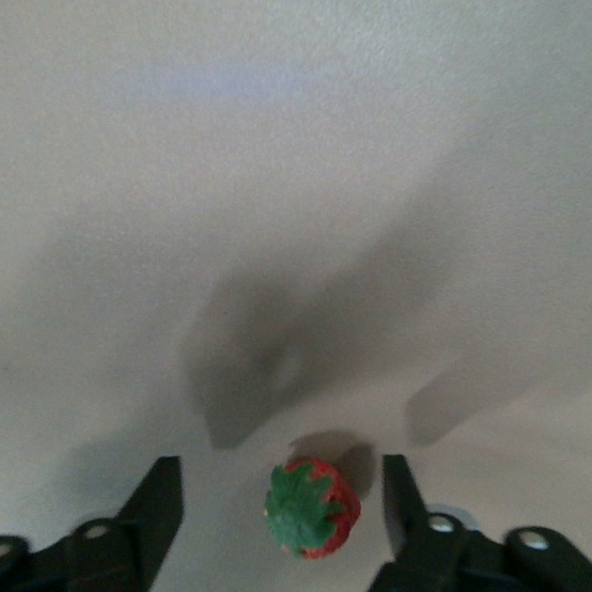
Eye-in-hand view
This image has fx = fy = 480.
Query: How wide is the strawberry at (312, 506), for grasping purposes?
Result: 2.8 centimeters
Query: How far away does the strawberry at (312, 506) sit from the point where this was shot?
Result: 14.7 centimeters
